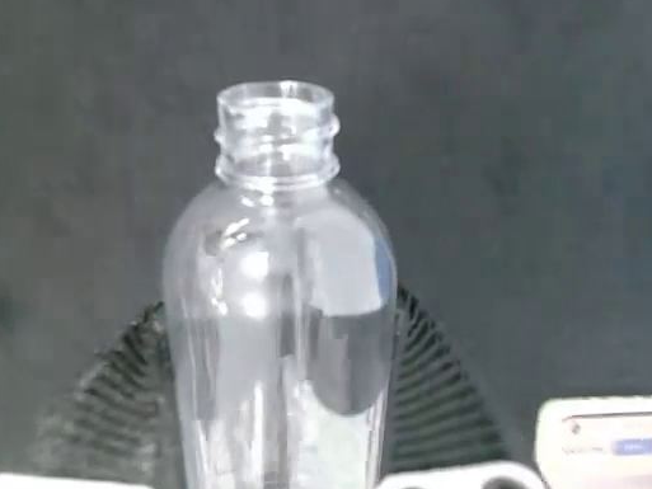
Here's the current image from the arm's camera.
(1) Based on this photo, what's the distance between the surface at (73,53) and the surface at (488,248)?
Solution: That's roughly 6.6 in.
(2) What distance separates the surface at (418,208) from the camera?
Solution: Somewhere near 8.8 in.
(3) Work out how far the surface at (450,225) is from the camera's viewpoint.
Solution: It's roughly 9.0 in from the lens.
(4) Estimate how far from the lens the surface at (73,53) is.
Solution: Looks like 7.3 in.
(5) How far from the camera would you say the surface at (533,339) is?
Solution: That's 9.6 in.
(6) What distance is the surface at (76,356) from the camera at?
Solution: Maybe 7.7 in.
